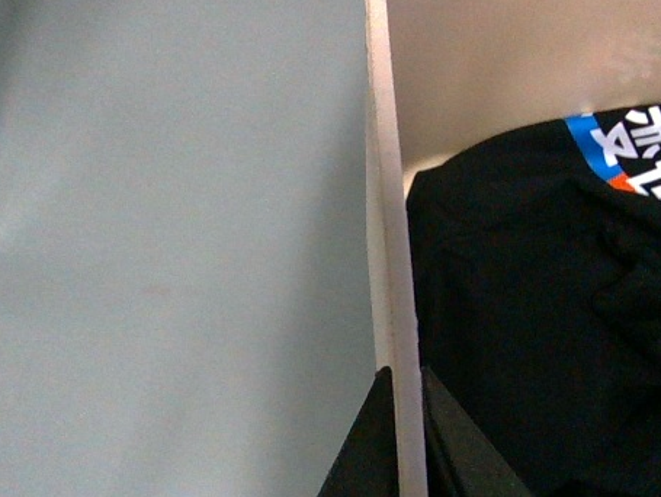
- the surface at column 567, row 86 range from camera: 0.259 meters
- the surface at column 650, row 446 range from camera: 0.227 meters
- the surface at column 440, row 162 range from camera: 0.293 meters
- the surface at column 600, row 71 range from camera: 0.252 meters
